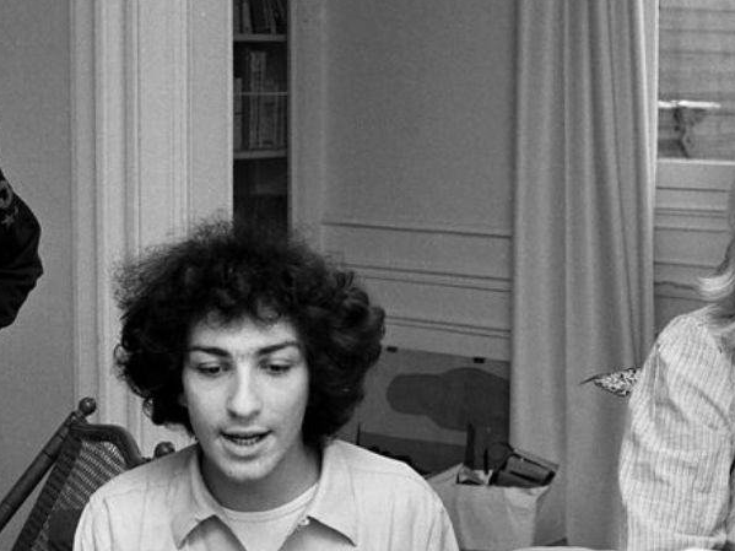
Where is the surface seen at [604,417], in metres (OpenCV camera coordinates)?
(0.47, 0.28, 3.50)

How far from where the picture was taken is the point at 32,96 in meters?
2.41

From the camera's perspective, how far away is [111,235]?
7.50 ft

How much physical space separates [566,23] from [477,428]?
2.90 ft

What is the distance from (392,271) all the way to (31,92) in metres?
1.74

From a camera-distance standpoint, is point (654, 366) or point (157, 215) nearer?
point (654, 366)

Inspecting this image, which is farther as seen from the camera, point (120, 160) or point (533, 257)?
point (533, 257)

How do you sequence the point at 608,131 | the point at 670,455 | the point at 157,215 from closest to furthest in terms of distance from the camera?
1. the point at 670,455
2. the point at 157,215
3. the point at 608,131

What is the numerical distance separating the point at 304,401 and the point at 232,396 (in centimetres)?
9

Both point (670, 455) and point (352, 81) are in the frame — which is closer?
point (670, 455)

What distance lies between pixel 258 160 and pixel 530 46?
64 centimetres

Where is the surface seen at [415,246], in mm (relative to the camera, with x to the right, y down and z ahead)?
(109, -67, 4012)

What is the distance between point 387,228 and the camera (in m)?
4.01

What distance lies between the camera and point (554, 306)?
3.76 metres

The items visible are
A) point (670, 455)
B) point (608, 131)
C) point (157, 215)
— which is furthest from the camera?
point (608, 131)

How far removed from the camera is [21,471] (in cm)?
242

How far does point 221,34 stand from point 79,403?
0.53 metres

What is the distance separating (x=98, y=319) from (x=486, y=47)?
1.75 metres

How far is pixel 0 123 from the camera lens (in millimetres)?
2437

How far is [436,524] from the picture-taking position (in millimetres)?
1823

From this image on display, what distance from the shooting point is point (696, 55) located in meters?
3.76

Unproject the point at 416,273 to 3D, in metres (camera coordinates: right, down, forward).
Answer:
(0.11, -0.01, 4.02)

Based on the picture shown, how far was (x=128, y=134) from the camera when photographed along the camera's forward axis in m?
2.31
